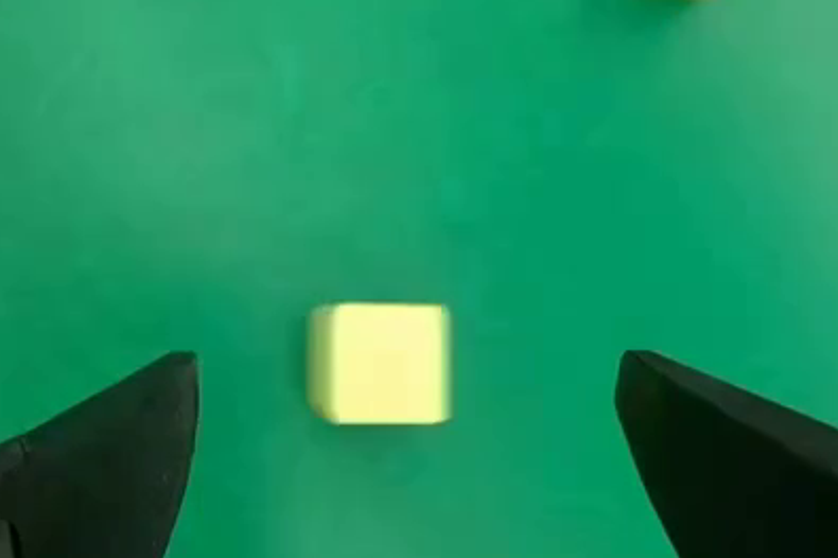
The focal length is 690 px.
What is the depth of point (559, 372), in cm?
20.8
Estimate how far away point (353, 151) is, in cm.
20.0
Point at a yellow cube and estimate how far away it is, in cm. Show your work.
Position in the image: (380, 361)
Edges: (378, 302), (378, 425)
Size in the image = 425 − 302 = 123 px
Physical size ≈ 3.0 cm
Depth = focal length × physical size / size in the image = 690 × 3.0 / 123 = 16.8 cm
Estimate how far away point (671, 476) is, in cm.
9.1
